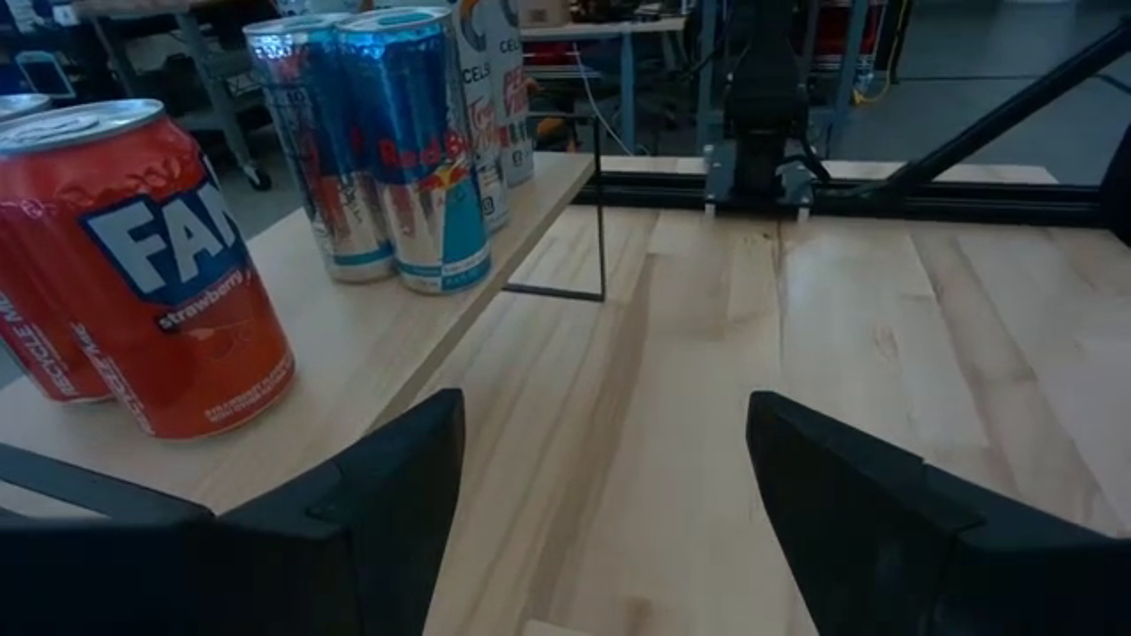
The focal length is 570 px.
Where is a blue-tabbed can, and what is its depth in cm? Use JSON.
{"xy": [292, 43], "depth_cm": 25.9}
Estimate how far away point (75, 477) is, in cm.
17.6
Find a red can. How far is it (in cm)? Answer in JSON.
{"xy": [119, 230], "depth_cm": 17.7}
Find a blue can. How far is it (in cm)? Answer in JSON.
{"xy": [398, 41], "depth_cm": 23.6}
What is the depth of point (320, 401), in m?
0.249
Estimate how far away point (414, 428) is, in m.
0.085
